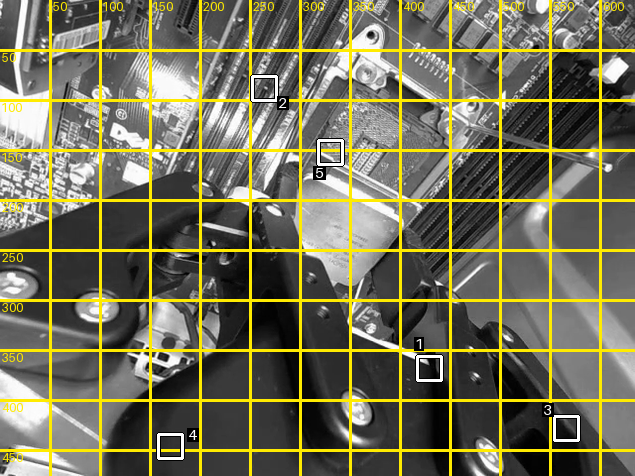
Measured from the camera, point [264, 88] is 17.4 cm away.
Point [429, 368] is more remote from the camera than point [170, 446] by 4.3 cm.
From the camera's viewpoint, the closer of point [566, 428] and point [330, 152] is point [566, 428].
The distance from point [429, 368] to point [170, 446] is 6.3 cm.
